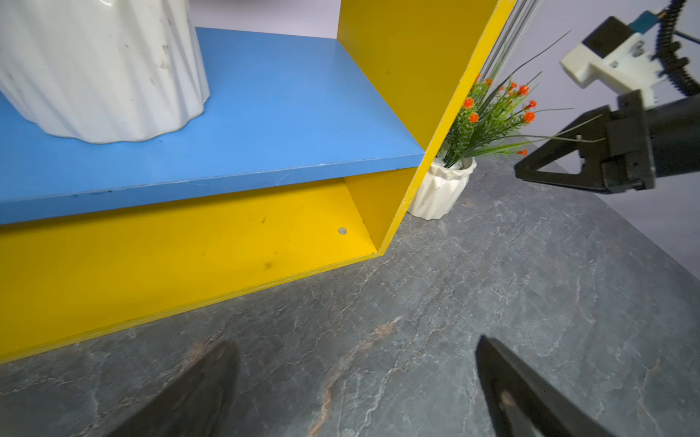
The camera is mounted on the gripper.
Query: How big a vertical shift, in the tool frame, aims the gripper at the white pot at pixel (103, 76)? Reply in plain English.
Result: About 0.091 m up.
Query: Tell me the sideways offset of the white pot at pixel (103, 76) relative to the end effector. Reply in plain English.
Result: Something like 0.113 m left.
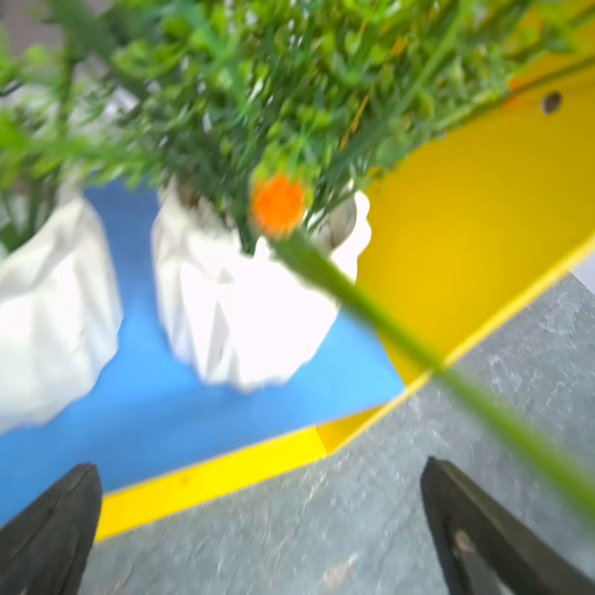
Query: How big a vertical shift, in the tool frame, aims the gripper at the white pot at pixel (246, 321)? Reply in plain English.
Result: About 0.020 m up.
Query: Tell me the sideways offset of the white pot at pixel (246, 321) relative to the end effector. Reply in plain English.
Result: Something like 0.003 m left.
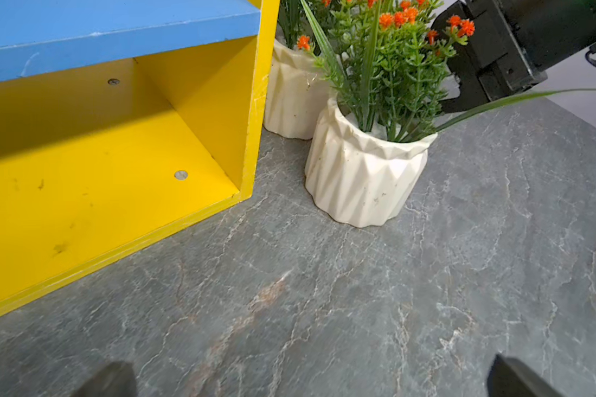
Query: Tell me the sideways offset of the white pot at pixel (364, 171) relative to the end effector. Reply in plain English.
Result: Something like 0.043 m right.
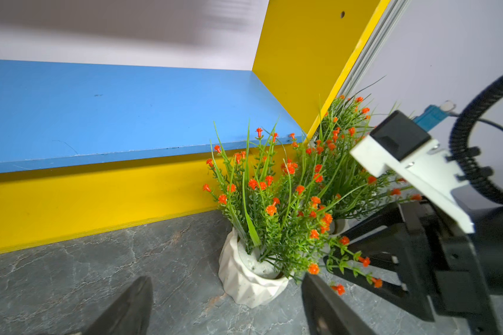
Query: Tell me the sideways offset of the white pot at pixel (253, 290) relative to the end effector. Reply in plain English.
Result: Something like 0.034 m right.
